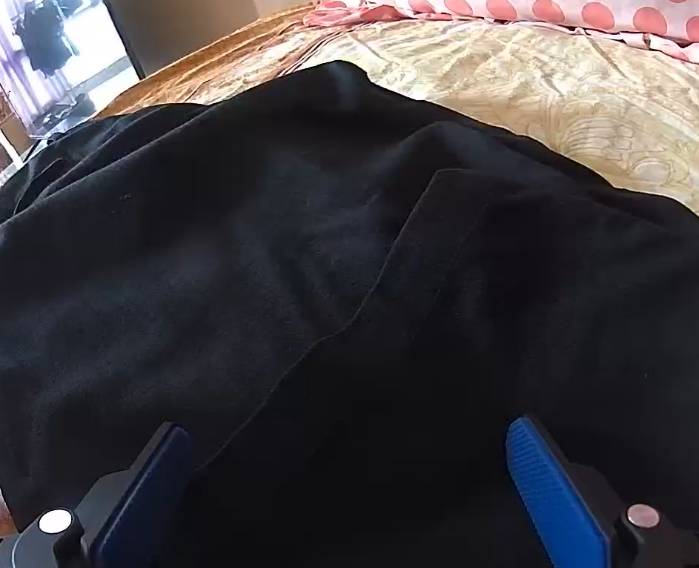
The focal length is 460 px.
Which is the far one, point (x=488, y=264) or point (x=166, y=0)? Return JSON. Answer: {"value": "point (x=166, y=0)"}
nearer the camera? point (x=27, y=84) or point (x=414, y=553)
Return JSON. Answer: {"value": "point (x=414, y=553)"}
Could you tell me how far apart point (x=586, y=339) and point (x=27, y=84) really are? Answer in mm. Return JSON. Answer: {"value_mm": 3668}
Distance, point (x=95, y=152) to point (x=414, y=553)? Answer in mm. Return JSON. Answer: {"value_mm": 301}
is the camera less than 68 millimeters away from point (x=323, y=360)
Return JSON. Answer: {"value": false}
